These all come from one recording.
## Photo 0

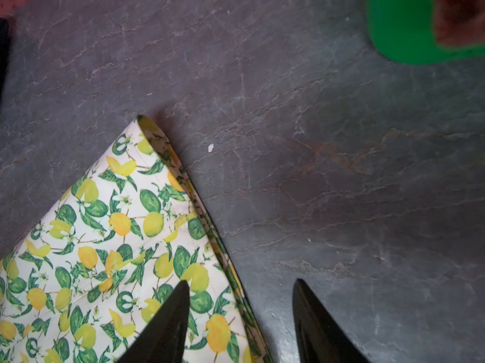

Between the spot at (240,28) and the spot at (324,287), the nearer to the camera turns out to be the spot at (324,287).
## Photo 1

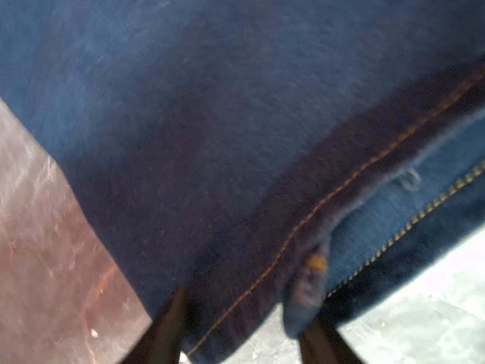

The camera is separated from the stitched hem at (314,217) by 84 millimetres.
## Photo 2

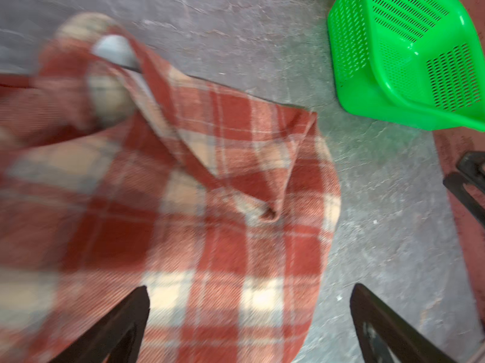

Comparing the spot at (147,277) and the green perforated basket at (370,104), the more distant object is the green perforated basket at (370,104).
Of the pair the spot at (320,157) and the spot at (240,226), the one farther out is the spot at (320,157).
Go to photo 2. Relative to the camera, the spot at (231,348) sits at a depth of 173 millimetres.
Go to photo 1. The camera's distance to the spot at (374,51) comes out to 73 millimetres.
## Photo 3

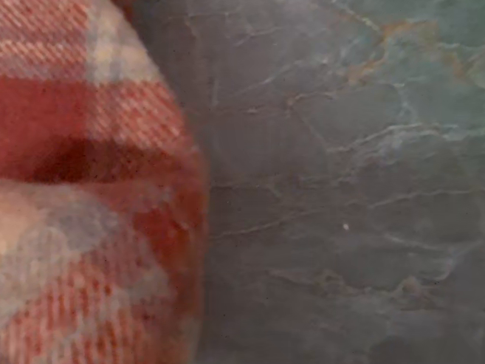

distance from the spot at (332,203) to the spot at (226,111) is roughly 48 millimetres
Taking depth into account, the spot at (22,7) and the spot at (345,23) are 117 millimetres apart.
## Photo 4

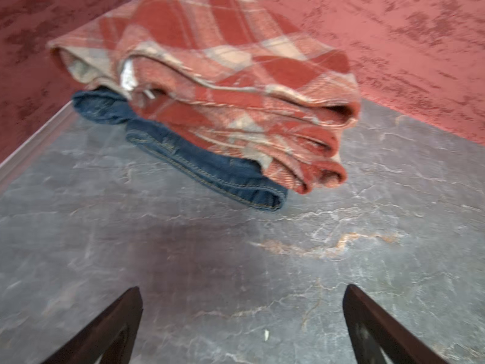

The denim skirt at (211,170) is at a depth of 189 millimetres.
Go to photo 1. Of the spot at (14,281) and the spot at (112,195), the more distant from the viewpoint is the spot at (14,281).
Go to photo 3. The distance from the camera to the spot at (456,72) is 204 millimetres.
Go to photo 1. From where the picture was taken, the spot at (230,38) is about 89 millimetres away.
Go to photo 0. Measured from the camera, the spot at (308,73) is 169 millimetres away.
